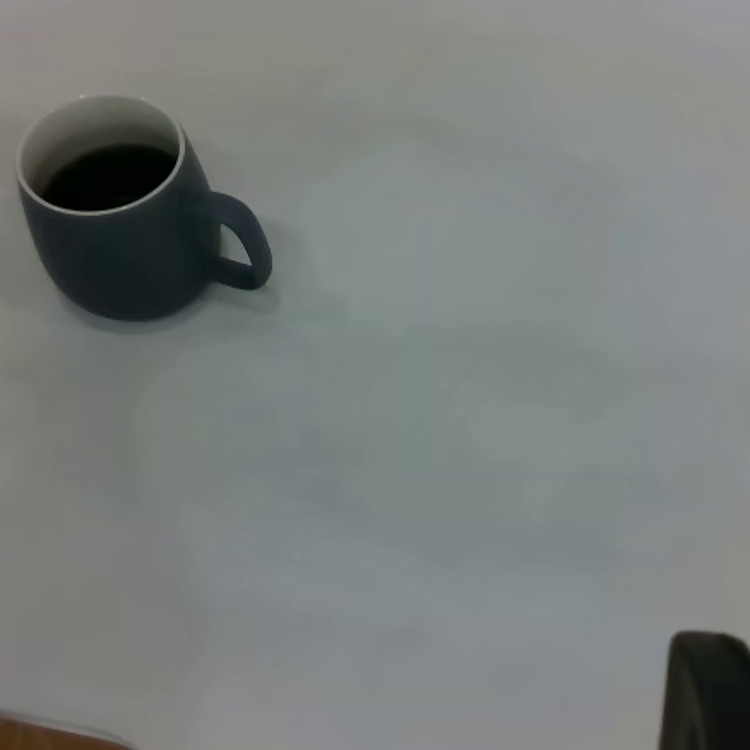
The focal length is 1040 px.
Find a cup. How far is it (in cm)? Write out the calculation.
Position in the image: (130, 240)
Edge pixels: (106, 96), (172, 314)
Size in the image = √((172 − 106)² + (314 − 96)²) = 228 px
Actual size ≈ 11.6 cm
Distance = focal length × actual size ÷ size in the image = 1040 × 11.6 ÷ 228 = 52.9 cm
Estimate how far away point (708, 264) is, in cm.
59.6
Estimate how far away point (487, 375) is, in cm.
55.5
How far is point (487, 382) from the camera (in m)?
0.55
